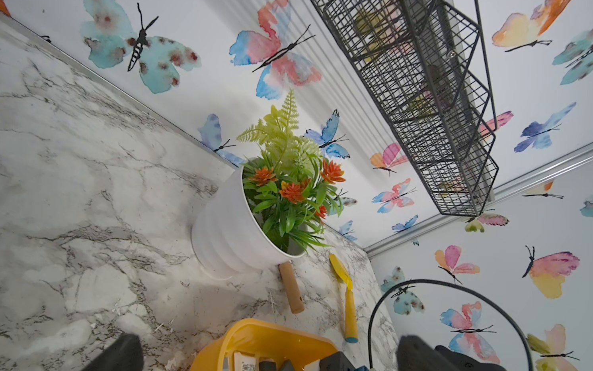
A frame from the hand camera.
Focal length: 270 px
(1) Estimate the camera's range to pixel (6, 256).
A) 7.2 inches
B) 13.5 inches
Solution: A)
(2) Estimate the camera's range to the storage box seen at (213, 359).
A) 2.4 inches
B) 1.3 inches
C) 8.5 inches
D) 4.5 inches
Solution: C)
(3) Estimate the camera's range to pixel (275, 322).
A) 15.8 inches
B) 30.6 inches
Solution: A)
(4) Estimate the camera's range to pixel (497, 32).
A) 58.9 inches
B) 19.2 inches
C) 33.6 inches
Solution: B)
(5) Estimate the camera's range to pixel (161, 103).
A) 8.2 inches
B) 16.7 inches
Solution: B)
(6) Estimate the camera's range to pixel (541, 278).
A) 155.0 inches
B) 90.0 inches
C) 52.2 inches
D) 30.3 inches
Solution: D)
